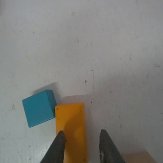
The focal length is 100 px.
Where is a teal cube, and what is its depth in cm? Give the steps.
Pixel: (39, 108)
Edges: (25, 113), (55, 101)
Size in the image = sqrt((55 - 25)^2 + (113 - 101)^2) = 32 px
True size: about 3.3 cm
Depth = focal length * true size / size in the image = 100 * 3.3 / 32 = 10.3 cm
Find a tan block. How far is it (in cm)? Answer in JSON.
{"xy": [139, 158], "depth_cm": 9.2}
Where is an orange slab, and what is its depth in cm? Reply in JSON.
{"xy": [70, 117], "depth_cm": 9.3}
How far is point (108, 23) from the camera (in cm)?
11.4
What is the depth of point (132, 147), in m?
0.098
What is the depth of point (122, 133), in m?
0.101
